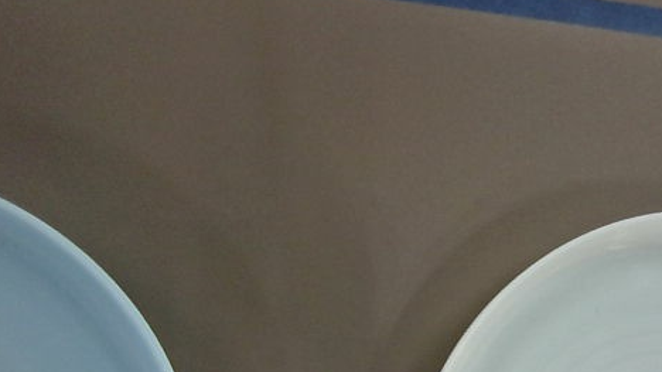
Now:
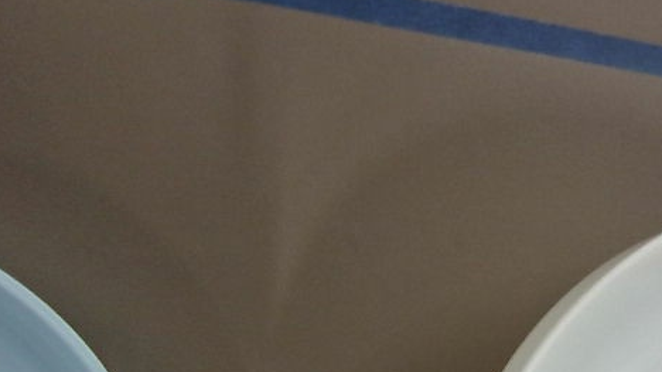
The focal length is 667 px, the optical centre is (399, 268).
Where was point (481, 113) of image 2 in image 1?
[494, 81]
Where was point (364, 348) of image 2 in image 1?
[388, 307]
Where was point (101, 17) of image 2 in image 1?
[139, 2]
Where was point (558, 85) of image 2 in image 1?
[568, 51]
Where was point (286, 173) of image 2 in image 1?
[310, 141]
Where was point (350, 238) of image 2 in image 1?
[372, 202]
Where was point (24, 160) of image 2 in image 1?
[73, 134]
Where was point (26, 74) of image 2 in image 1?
[73, 56]
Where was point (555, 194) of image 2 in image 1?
[569, 156]
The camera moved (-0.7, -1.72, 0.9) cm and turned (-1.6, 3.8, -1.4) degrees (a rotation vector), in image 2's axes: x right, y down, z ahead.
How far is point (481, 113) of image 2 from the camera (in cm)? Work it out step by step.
In image 1: (494, 81)
Lens distortion: small
With the camera's turn undone = (494, 81) rotated by (1.6, -3.8, 1.4) degrees = (455, 64)
Disparity in y = 64 - 113 = -49 px
Pixels from centre = 64 - 268 = -204 px
Depth = (focal length · move down - pixels from centre · move ahead) / disparity = (667 · (-1.72) - (-204) · 0.9) / (-49) = (-1147.24 - (-183.6)) / (-49) = -963.64 / (-49) = 19.7 cm
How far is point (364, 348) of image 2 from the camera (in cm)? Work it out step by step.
In image 1: (388, 307)
Lens distortion: small
With the camera's turn undone = (388, 307) rotated by (1.6, -3.8, 1.4) degrees = (343, 288)
Disparity in y = 288 - 348 = -60 px
Pixels from centre = 288 - 268 = 20 px
Depth = (focal length · move down - pixels from centre · move ahead) / disparity = (667 · (-1.72) - 20 · 0.9) / (-60) = (-1147.24 - 18) / (-60) = -1165.24 / (-60) = 19.4 cm
